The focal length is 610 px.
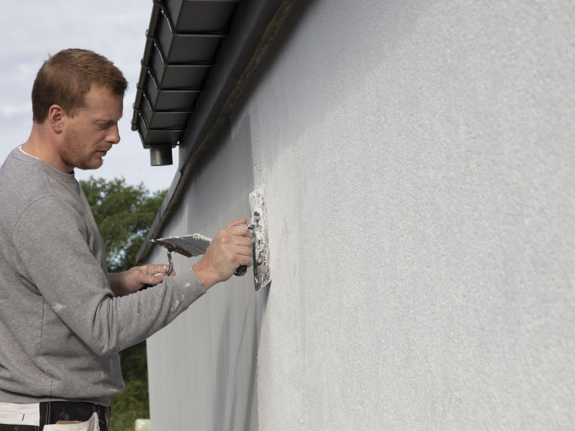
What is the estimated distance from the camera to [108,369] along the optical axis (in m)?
2.17

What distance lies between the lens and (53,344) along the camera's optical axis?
201cm

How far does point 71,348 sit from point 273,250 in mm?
767

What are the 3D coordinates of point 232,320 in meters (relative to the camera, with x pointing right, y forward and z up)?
(-0.27, 3.01, -0.52)

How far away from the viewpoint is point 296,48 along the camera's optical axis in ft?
6.11

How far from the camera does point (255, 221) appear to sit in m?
2.37

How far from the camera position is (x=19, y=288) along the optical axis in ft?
6.61

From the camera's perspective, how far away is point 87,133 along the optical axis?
7.28 feet

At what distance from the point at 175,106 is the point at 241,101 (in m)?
1.11

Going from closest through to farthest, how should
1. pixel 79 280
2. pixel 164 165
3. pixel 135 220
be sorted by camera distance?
pixel 79 280, pixel 164 165, pixel 135 220

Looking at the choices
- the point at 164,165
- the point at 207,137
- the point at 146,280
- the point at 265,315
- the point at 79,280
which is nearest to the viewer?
the point at 79,280

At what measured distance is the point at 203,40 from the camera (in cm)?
273

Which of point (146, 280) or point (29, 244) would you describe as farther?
point (146, 280)

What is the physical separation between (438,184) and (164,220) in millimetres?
6047

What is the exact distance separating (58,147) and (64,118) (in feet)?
0.37

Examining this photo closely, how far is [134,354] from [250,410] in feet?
76.6

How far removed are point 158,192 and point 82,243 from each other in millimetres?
29945

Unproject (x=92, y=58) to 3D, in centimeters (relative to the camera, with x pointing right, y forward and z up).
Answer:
(-71, 221, 57)

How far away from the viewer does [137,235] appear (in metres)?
29.1

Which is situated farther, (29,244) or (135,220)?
(135,220)

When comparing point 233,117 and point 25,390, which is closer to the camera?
point 25,390

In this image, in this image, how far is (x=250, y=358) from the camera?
8.37ft

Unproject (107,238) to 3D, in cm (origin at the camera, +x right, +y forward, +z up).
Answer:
(-835, 2803, -108)
